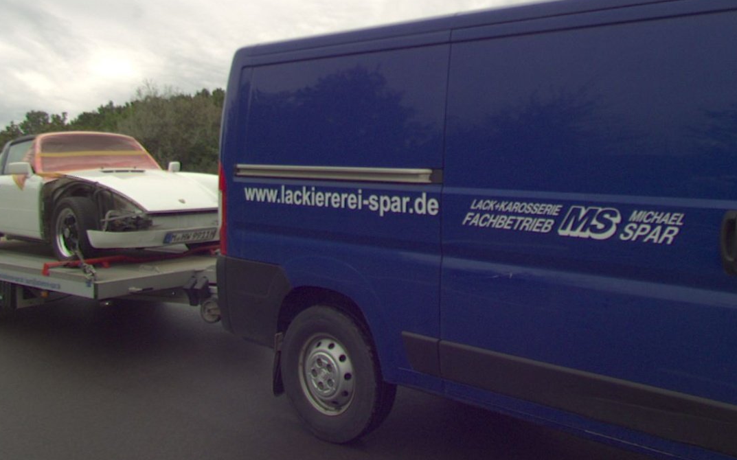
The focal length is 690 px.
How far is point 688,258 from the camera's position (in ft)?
8.38

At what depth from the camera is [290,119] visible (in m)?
3.86

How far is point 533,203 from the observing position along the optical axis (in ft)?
9.80

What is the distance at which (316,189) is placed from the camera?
3.71 metres

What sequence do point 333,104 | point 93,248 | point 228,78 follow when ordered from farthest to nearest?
point 93,248, point 228,78, point 333,104

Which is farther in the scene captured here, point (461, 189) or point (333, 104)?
point (333, 104)

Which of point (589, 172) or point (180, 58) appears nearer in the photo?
point (589, 172)

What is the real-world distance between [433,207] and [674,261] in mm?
1089

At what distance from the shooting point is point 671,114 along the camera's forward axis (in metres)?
4.19

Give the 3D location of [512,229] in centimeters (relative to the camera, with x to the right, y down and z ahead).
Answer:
(61, 0, 294)

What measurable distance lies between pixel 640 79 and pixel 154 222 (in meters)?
3.37

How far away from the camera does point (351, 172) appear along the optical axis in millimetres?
3572

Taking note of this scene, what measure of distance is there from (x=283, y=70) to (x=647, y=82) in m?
2.25

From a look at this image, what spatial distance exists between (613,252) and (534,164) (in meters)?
0.45

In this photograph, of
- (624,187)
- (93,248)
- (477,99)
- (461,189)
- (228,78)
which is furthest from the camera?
(93,248)

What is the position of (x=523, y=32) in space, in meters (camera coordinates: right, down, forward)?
(0.70, -0.86, 3.03)

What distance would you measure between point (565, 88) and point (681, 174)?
1.89 feet

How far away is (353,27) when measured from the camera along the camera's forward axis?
135 inches

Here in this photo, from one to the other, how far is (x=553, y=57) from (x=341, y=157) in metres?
1.21

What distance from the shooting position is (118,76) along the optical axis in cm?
511

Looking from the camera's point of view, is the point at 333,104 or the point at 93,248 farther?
the point at 93,248

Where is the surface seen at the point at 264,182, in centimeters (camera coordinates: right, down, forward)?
(-60, -27, 398)

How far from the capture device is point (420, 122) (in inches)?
126
